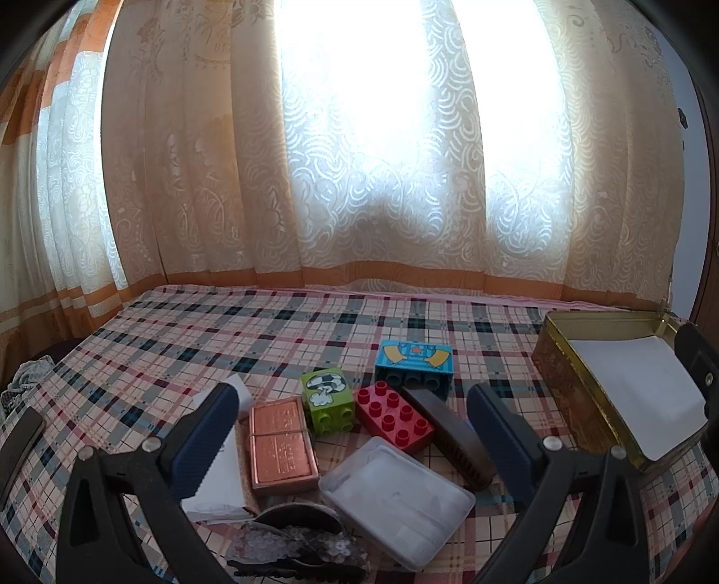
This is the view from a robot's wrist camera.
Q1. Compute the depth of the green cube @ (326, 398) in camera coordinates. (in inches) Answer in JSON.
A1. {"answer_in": 7.1}

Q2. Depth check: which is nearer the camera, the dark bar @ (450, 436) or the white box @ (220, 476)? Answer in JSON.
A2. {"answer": "white box"}

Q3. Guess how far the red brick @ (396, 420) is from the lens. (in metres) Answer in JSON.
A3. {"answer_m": 0.178}

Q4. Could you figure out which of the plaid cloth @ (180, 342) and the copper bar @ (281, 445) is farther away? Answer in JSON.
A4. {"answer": "plaid cloth"}

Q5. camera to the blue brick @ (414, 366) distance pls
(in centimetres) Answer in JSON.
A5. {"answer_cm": 20.8}

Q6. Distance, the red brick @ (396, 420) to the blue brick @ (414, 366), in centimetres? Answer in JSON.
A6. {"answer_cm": 4.8}

